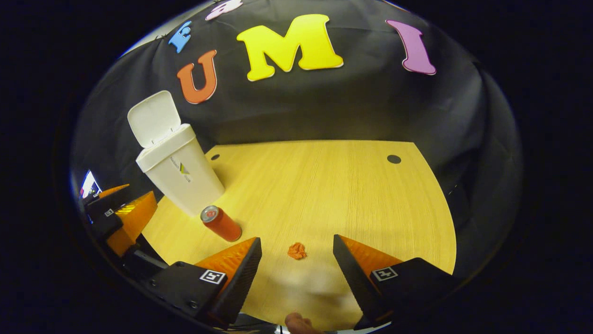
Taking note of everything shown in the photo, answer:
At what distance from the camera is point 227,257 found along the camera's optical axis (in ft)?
0.309

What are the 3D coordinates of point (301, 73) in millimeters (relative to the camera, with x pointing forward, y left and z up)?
(432, -16, 369)

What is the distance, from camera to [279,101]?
1.744 feet

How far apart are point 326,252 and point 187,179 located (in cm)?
44.8

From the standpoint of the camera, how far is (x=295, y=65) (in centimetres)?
41.5

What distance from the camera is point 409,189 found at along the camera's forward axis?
359mm

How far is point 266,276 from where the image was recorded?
10.09 inches

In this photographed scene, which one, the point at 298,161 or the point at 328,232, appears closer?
the point at 328,232

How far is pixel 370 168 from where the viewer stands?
1.500 ft

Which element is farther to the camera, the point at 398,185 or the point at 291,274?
the point at 398,185

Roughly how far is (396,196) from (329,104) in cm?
41.3

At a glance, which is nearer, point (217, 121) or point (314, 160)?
point (314, 160)

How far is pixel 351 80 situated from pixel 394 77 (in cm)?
16.3

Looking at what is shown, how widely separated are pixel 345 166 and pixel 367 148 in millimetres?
147

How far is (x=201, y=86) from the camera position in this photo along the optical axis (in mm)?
528

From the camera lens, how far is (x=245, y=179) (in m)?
0.529

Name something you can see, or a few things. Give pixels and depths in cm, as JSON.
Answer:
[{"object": "small orange crumpled paper", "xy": [296, 251], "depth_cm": 28.7}, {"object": "wooden desk", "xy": [333, 196], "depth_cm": 40.6}, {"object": "white desktop bin", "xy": [178, 173], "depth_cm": 34.3}, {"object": "red pop can", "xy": [221, 222], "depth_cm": 28.2}]

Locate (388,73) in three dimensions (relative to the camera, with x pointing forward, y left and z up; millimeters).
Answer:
(346, -312, 363)
